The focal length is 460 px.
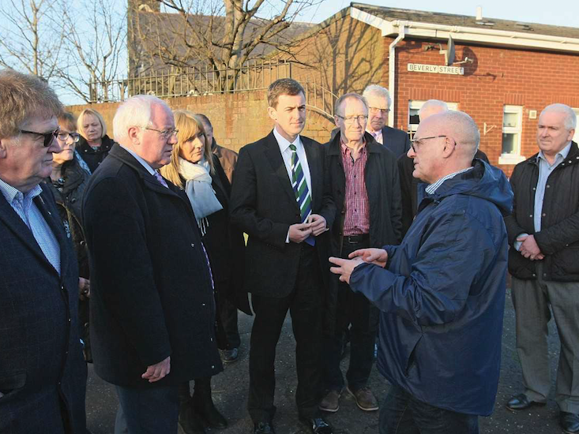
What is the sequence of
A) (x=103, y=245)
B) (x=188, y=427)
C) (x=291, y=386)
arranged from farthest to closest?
(x=291, y=386)
(x=188, y=427)
(x=103, y=245)

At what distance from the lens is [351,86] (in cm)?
1257

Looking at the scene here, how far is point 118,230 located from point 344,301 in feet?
7.04

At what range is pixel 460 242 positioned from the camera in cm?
195

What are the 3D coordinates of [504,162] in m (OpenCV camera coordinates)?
(5.78, -1.46, 12.68)

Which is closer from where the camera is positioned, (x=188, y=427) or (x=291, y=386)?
(x=188, y=427)

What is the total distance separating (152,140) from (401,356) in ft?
5.12

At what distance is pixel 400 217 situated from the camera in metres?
3.77

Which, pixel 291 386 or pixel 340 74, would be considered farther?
pixel 340 74

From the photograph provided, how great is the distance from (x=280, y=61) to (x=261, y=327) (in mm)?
8897

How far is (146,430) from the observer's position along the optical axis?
2154 mm

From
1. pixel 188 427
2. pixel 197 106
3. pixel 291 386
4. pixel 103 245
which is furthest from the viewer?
pixel 197 106

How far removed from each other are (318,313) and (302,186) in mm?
908

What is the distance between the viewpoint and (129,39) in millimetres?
15943

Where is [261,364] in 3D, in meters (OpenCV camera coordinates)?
(-0.20, 1.01, 3.18)

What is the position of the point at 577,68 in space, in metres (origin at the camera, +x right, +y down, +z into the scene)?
(8.06, -4.18, 13.27)

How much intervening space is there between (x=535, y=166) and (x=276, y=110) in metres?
1.98

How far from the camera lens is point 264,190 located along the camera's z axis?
3.19 meters

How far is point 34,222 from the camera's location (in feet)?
5.87

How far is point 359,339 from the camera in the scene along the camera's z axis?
11.9 ft

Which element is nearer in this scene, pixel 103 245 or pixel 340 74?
pixel 103 245

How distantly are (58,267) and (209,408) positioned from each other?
1.91m

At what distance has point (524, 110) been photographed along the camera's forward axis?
12.8 metres
